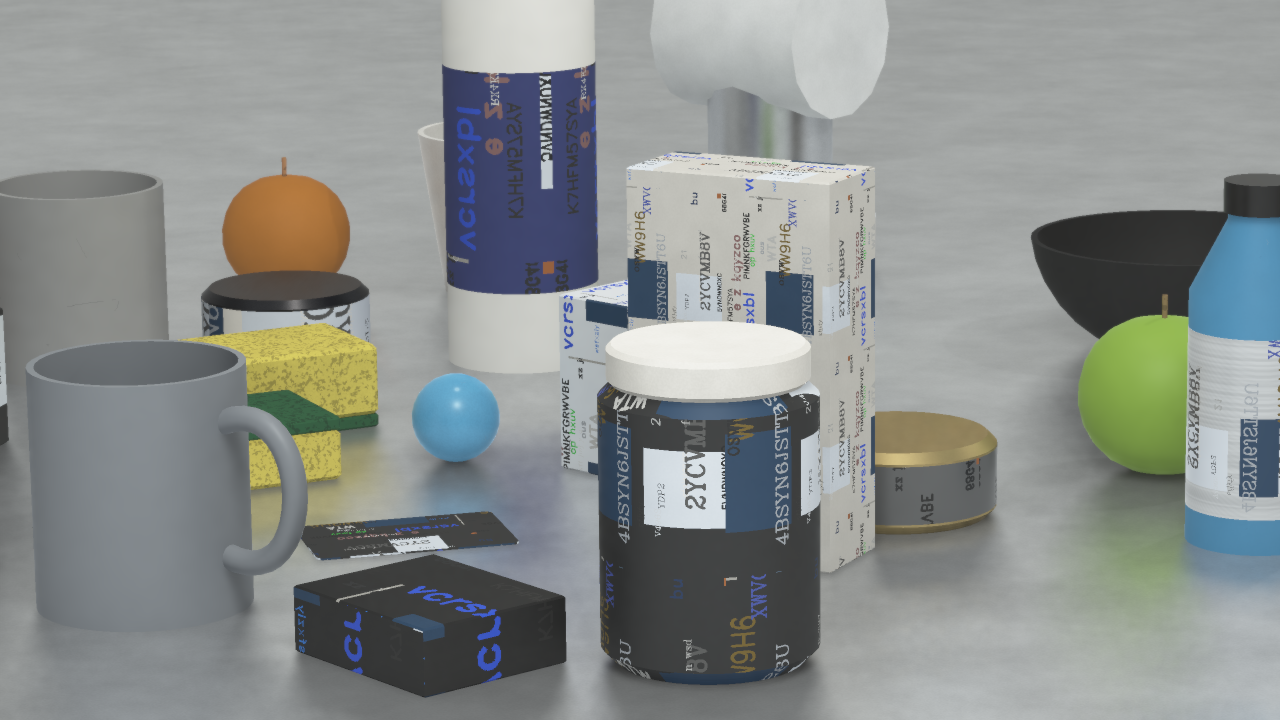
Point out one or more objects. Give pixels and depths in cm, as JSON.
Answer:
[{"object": "box", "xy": [430, 624], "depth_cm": 148.6}, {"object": "ball", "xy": [455, 417], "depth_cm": 181.4}]

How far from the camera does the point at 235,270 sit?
2200mm

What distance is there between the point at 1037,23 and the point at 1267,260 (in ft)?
5.226

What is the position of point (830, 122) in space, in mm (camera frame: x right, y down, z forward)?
(105, -131, 2235)

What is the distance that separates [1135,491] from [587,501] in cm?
23.9

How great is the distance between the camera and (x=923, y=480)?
5.559 feet

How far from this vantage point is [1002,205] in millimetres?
2444

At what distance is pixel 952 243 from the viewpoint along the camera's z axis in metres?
2.329

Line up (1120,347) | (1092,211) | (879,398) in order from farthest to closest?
(1092,211)
(879,398)
(1120,347)

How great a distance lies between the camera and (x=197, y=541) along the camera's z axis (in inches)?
62.02

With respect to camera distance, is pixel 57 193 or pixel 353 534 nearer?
pixel 353 534

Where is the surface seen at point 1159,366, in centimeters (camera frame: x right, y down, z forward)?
(22.5, 0.3, 176.2)

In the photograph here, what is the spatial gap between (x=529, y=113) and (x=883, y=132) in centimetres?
76.1

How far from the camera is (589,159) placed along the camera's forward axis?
6.594ft

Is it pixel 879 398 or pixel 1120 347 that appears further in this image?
pixel 879 398

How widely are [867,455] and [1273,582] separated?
0.566 feet

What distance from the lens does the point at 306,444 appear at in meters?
1.795

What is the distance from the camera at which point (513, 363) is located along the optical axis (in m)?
2.010
